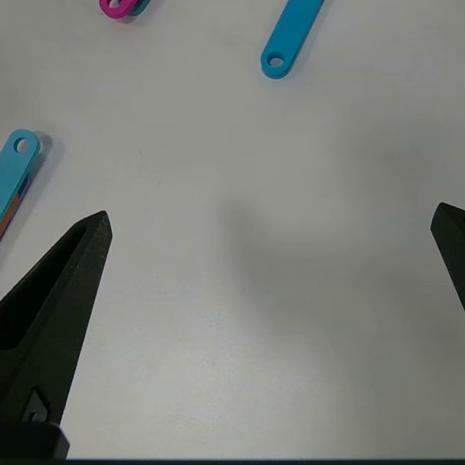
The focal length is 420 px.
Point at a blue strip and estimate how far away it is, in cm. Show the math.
Pixel: (280, 47)
Edges: (274, 28), (303, 42)
Size in the image = √((303 − 274)² + (42 − 28)²) = 32 px
True size ≈ 1.9 cm
Distance = focal length × true size / size in the image = 420 × 1.9 / 32 = 24.9 cm
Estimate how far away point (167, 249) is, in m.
0.238
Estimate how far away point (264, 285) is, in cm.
22.8
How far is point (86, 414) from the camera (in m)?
0.229
